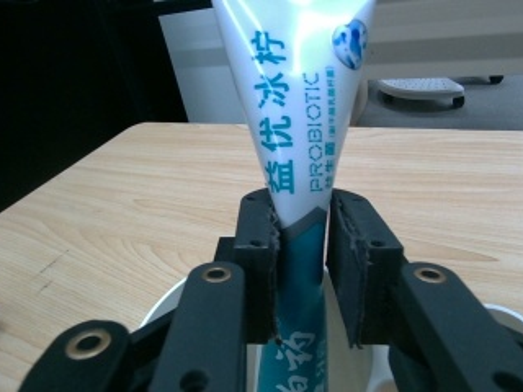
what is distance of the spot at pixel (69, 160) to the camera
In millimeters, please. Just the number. 1409
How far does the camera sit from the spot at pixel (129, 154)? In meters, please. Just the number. 0.479
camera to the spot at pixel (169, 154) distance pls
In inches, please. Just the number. 17.9
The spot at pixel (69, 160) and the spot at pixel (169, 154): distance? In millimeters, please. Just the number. 1150
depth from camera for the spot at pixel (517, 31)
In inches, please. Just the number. 40.9
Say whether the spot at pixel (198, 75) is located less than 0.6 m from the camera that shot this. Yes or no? No.
